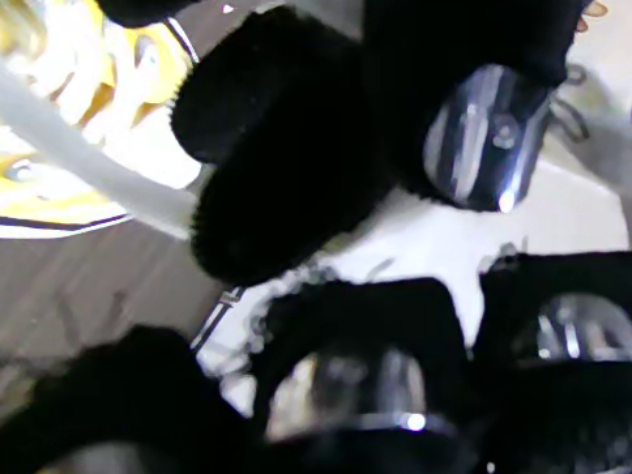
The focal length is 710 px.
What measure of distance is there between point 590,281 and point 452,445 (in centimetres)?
2.5

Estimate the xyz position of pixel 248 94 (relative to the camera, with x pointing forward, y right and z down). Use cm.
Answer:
(13.3, -1.1, -2.5)

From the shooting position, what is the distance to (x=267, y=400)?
0.232 ft

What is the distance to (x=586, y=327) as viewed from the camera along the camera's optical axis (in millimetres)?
70

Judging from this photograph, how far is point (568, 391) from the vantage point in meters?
0.067

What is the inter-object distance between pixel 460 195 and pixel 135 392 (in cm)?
4.0

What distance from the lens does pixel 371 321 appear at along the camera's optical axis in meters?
0.074

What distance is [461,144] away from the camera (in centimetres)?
7.9

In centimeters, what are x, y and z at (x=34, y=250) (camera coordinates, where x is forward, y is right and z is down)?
(30.8, -10.2, 0.5)

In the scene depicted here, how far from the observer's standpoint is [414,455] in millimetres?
64

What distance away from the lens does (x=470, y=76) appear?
74 mm

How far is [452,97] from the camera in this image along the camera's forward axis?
0.246 ft

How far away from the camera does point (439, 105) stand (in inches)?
2.97

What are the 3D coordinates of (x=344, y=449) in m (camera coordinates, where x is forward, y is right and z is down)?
(0.063, 0.003, 0.018)
